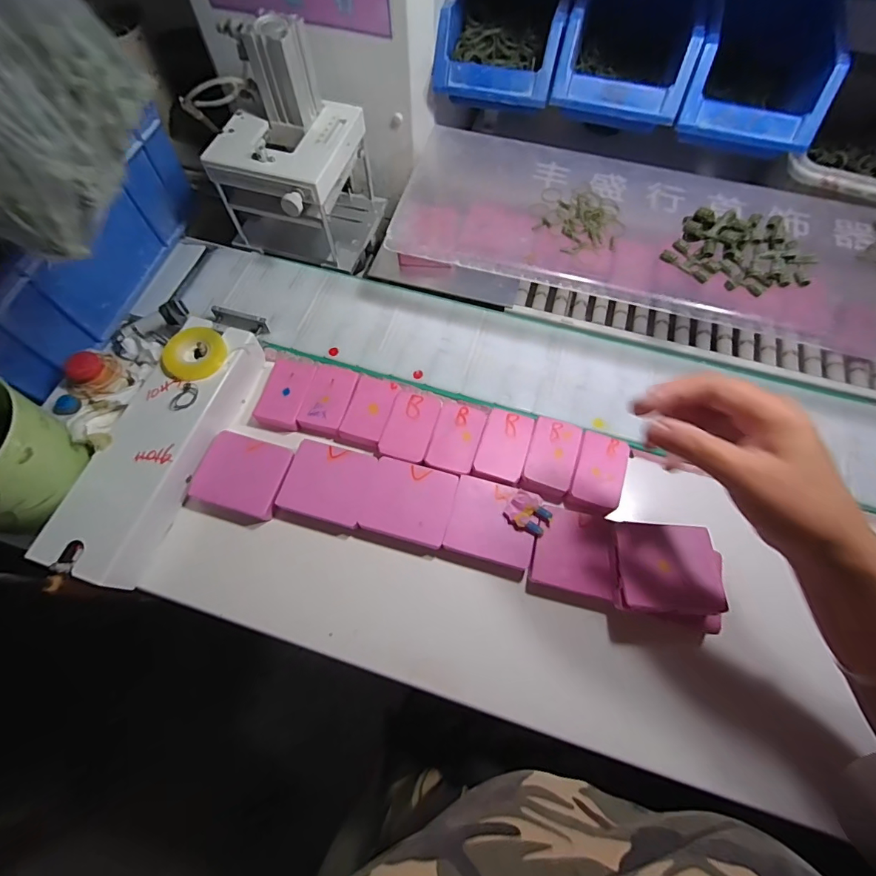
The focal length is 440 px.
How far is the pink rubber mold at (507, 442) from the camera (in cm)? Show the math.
Edge pixels: (513, 412), (494, 481)
True size: about 6.9 cm
Size in the image = sqrt((513 - 494)^2 + (481 - 412)^2) = 72 px
Distance from the camera = focal length * true size / size in the image = 440 * 6.9 / 72 = 42.2 cm
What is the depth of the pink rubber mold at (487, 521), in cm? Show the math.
Edge pixels: (449, 518), (534, 543)
True size: about 8.0 cm
Size in the image = sqrt((534 - 449)^2 + (543 - 518)^2) = 89 px
Distance from the camera = focal length * true size / size in the image = 440 * 8.0 / 89 = 39.6 cm
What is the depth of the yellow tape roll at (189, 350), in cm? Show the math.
Edge pixels: (161, 354), (228, 354)
True size: about 6.5 cm
Size in the image = 228 - 161 = 67 px
Distance from the camera = focal length * true size / size in the image = 440 * 6.5 / 67 = 42.7 cm
